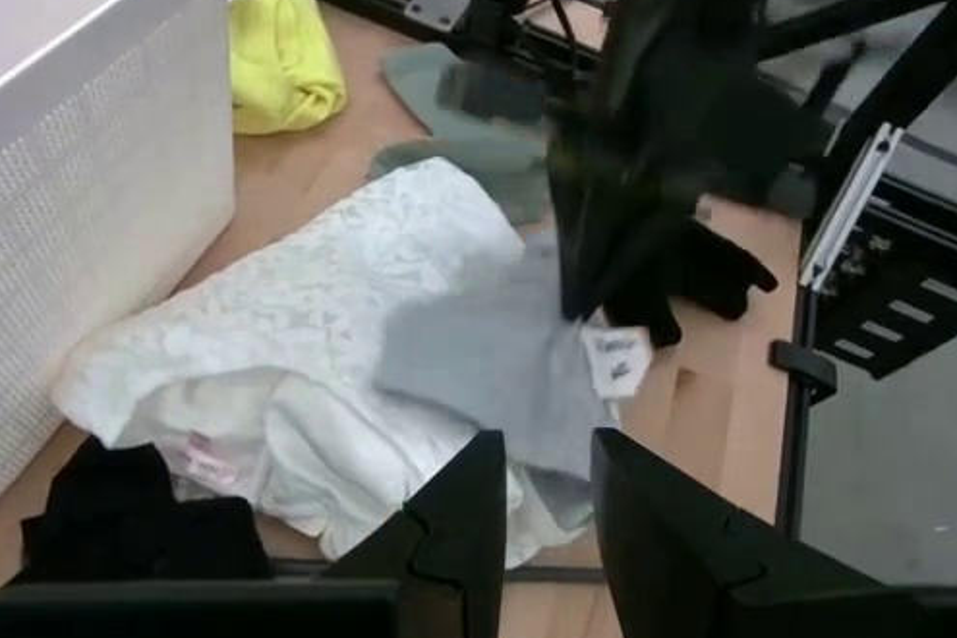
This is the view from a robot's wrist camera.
- Which way should a virtual pan shift the view, right or left, so that the black cloth @ (116, 534) drifts toward the edge?
- Right
- If you stood in front of the camera looking at it, would the black cloth @ (116, 534) be on your left?
- No
